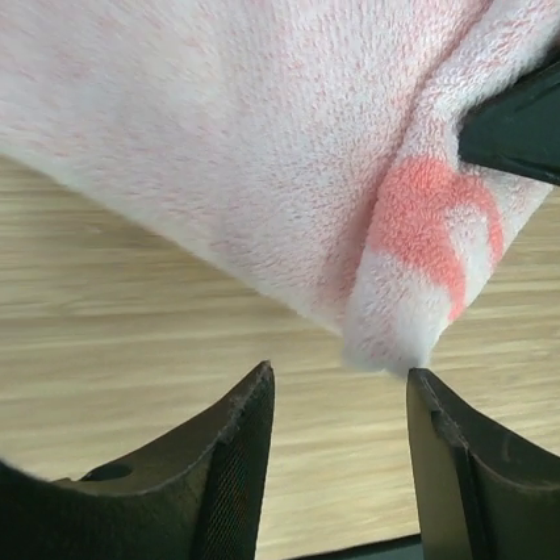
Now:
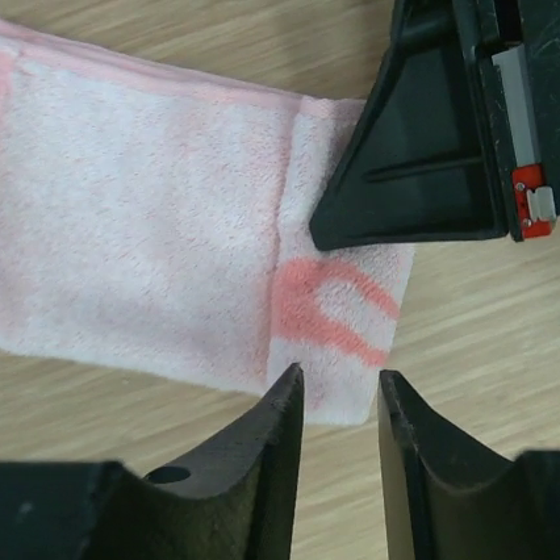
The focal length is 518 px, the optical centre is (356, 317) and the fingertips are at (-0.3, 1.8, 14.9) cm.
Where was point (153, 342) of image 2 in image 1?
[196, 195]
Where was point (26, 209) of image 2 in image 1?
out of view
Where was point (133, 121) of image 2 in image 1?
out of view
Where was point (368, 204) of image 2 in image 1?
out of view
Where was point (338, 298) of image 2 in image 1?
[470, 231]
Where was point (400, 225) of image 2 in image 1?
out of view
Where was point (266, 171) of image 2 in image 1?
[440, 19]
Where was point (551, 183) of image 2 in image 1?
out of view
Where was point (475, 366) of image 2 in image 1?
[507, 339]
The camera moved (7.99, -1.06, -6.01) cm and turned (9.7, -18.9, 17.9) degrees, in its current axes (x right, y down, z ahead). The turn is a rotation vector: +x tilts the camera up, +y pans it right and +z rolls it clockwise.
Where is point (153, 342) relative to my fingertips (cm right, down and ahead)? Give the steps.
Same point in image 1: (196, 195)
Lens distortion: small
Corrected for the turn = (196, 195) rotated by (-9.7, 18.9, -17.9) degrees = (357, 313)
Shift in x = 357 - 153 = 204 px
Pixels from centre = 357 - 356 = 1 px
Depth = (focal length × move right - pixels from centre × move ahead) / shift = (518 × 7.99 - 1 × (-6.01)) / 204 = (4138.82 - (-6.01)) / 204 = 4144.83 / 204 = 20.3 cm
Right of the camera = (x - centre x) × depth / focal length = (153 - 356) × 20.3 / 518 = -8.0 cm
Down from the camera = (y - centre y) × depth / focal length = (342 - 317) × 20.3 / 518 = 1.0 cm
Offset = (right, down, depth) - fingertips = (-8.0, 1.0, 20.3) - (-0.3, 1.8, 14.9) = (-7.7, -0.8, 5.4) cm
If I closed now, would that point be between the fingertips? no
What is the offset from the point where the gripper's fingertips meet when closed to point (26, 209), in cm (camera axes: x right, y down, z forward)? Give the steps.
Same point in image 1: out of view, so can't triangulate
Depth by eye ≈ 20.3 cm
Right of the camera ≈ -13.1 cm
Down from the camera ≈ -4.3 cm
Offset = (right, down, depth) - fingertips = (-13.1, -4.3, 20.3) - (-0.3, 1.8, 14.9) = (-12.8, -6.1, 5.4) cm
If I closed now, would that point be between the fingertips? no
